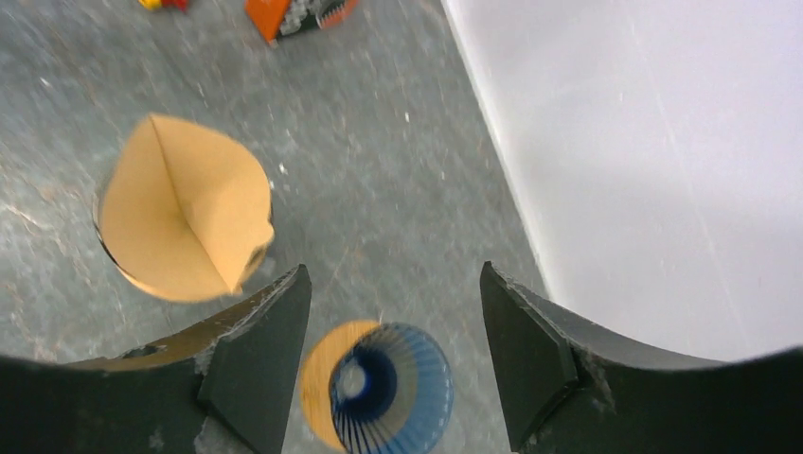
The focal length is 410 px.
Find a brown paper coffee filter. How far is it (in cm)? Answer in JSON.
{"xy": [185, 229], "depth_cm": 31.8}
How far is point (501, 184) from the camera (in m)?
0.657
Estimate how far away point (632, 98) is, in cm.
51.1
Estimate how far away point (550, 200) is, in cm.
64.0
